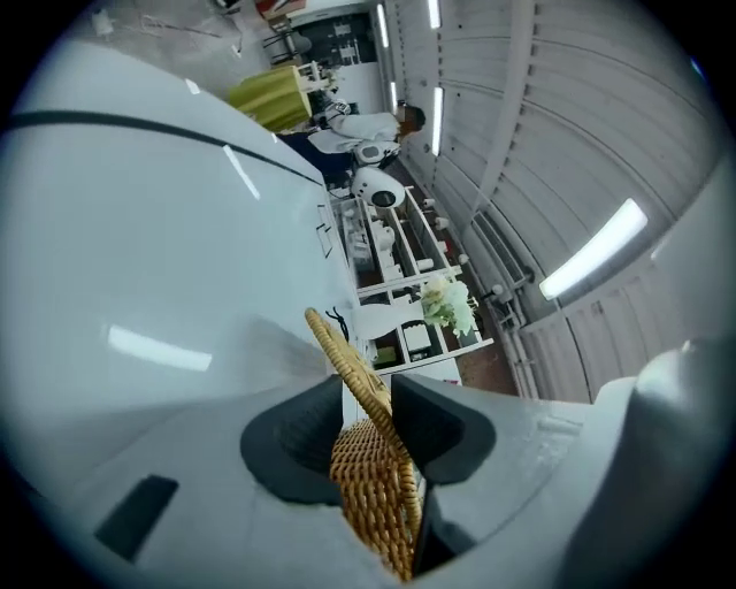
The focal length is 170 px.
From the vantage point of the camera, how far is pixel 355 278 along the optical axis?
255.6 centimetres

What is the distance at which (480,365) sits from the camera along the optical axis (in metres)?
2.17

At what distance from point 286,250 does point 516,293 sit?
297.0cm

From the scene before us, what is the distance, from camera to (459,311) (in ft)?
1.35

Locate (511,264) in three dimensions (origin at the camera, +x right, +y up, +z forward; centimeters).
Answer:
(193.2, 35.2, 193.8)

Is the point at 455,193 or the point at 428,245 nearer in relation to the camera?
the point at 428,245

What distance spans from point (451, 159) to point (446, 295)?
3.90 m

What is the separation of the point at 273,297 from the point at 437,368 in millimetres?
1971

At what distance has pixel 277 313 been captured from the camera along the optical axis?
0.16 meters

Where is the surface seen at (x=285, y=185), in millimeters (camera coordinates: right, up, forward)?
(-122, 156, 222)

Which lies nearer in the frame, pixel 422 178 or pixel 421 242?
pixel 421 242

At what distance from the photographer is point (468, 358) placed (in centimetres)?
224.8

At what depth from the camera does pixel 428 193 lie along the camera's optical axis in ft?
12.87

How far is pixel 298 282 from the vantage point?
0.727 ft

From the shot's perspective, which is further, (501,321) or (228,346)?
(501,321)

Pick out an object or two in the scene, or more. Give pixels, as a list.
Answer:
- lid [374,494]

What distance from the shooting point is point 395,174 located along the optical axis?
4.46 metres

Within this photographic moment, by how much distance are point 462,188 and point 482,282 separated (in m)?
1.88
